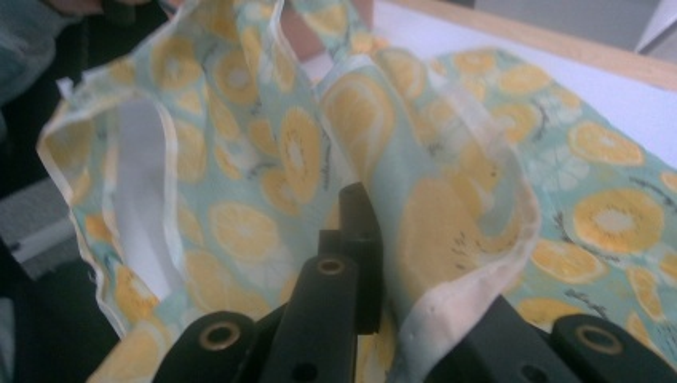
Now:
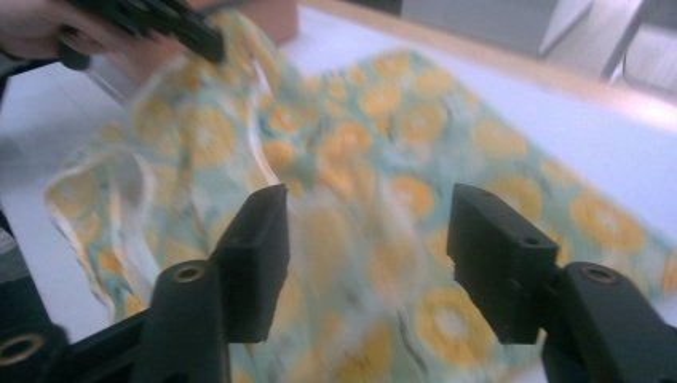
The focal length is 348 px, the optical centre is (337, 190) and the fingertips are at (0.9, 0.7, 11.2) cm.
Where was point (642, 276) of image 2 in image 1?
out of view
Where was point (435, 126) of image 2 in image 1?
[525, 127]
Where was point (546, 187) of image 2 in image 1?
[667, 204]
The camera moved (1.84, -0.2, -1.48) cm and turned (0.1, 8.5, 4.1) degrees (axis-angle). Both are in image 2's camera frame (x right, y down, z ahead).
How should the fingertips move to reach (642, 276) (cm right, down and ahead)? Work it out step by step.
In image 1: out of view, so can't triangulate
Depth ≈ 24.1 cm
Right of the camera ≈ 21.3 cm
Down from the camera ≈ 6.0 cm
Offset = (right, down, depth) - fingertips = (21.3, 6.0, 24.1) - (0.9, 0.7, 11.2) = (20.4, 5.3, 12.9) cm
Between the fingers? no
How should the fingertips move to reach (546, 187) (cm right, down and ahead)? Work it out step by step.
In image 1: (667, 204)
Lens distortion: small
Without the rotation = (667, 204) rotated by (-0.1, -8.5, -4.1) degrees = (581, 184)
Parallax in x = 581 - 546 = 35 px
Pixels from centre = 581 - 337 = 244 px
Depth = (focal length · move right - pixels from centre · move ahead) / parallax = (348 · 1.84 - 244 · (-1.48)) / 35 = (640.32 - (-361.12)) / 35 = 1001.44 / 35 = 28.6 cm
Right of the camera = (x - centre x) · depth / focal length = (546 - 337) · 28.6 / 348 = 17.2 cm
Down from the camera = (y - centre y) · depth / focal length = (187 - 190) · 28.6 / 348 = -0.2 cm
Offset = (right, down, depth) - fingertips = (17.2, -0.2, 28.6) - (0.9, 0.7, 11.2) = (16.3, -0.9, 17.4) cm
Between the fingers? no
